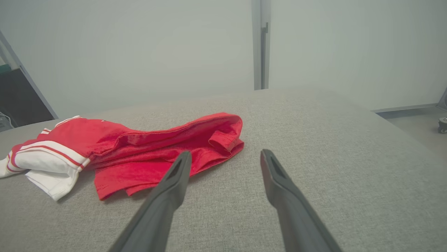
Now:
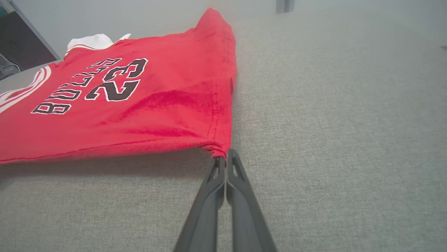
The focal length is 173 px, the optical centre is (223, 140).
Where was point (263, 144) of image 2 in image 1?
[244, 211]
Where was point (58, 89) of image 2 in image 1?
hidden
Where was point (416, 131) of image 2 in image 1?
[368, 196]
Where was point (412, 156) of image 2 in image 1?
[367, 219]
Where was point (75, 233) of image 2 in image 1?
out of view
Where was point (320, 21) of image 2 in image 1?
[287, 100]
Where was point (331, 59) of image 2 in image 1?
[297, 133]
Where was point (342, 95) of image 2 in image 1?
[307, 166]
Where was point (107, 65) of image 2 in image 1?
hidden
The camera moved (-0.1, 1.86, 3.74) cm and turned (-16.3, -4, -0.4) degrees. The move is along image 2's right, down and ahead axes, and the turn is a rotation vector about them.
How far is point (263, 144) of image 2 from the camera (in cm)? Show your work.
Same point in image 1: (244, 211)
Lens distortion: small
Corrected for the turn = (244, 211) rotated by (16.3, 4, 0.4) degrees = (254, 159)
Shift in y = 159 - 144 = 15 px
Pixels from centre = 159 - 140 = 19 px
Depth = (focal length * move down - pixels from centre * move ahead) / shift = (173 * 1.86 - 19 * 3.74) / 15 = (321.78 - 71.06) / 15 = 250.72 / 15 = 16.7 cm
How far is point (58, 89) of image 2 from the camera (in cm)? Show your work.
Same point in image 1: hidden, so can't triangulate
Depth by eye: about 26.9 cm
